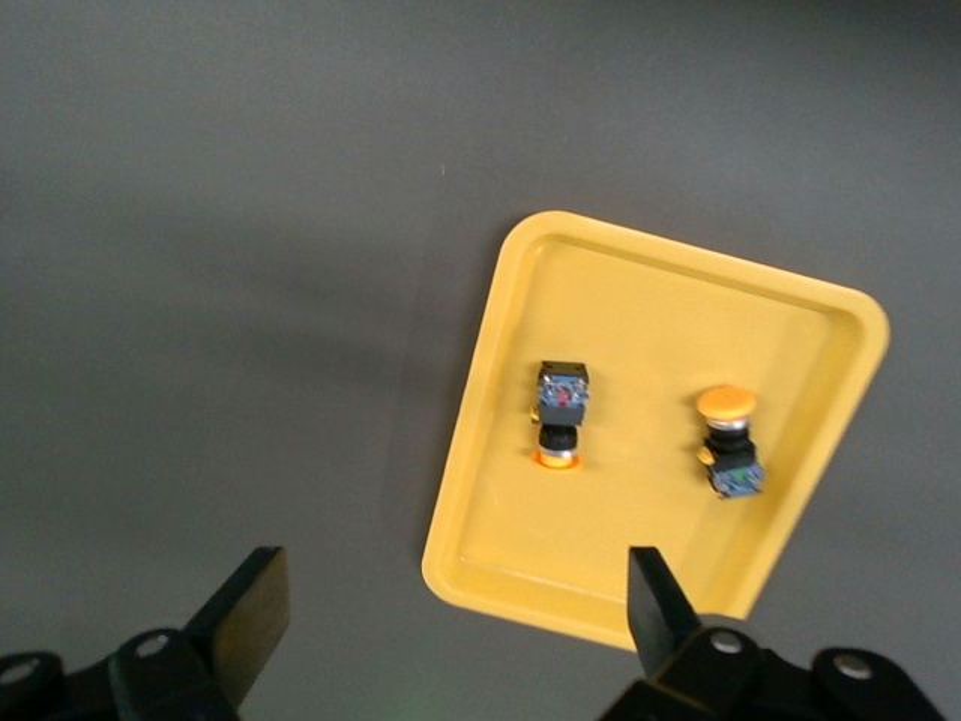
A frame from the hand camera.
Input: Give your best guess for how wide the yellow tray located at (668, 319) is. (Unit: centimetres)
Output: 26.5 centimetres
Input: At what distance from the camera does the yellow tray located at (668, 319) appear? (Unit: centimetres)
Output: 41.8 centimetres
